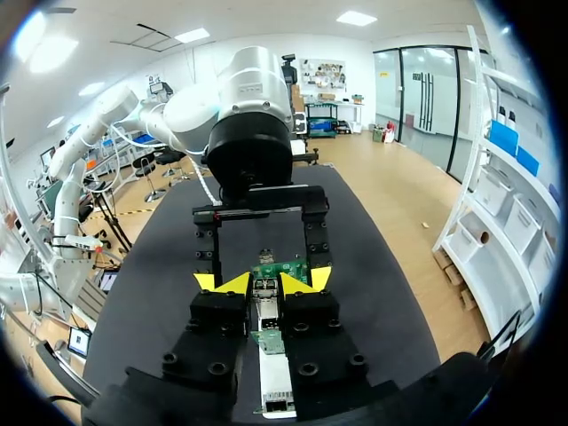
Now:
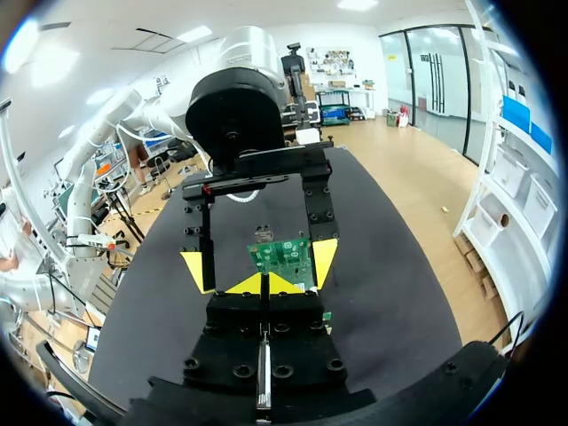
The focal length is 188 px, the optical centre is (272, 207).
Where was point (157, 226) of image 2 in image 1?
[146, 232]
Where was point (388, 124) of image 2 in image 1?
[373, 139]
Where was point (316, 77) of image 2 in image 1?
[306, 89]
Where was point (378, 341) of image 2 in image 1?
[360, 347]
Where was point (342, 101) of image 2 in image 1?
[329, 114]
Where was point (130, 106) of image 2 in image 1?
[126, 108]
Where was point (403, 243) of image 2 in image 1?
[383, 261]
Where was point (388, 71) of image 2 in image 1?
[378, 87]
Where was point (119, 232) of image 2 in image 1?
[101, 232]
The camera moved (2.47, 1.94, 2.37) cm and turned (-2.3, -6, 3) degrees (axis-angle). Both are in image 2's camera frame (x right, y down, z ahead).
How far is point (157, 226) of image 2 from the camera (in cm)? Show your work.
In image 1: (146, 232)
Lens distortion: too large to triangulate
Depth by eye ≈ 49.7 cm
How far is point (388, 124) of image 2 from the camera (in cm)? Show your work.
In image 1: (373, 139)
Lens distortion: too large to triangulate
Depth by eye ≈ 296.8 cm
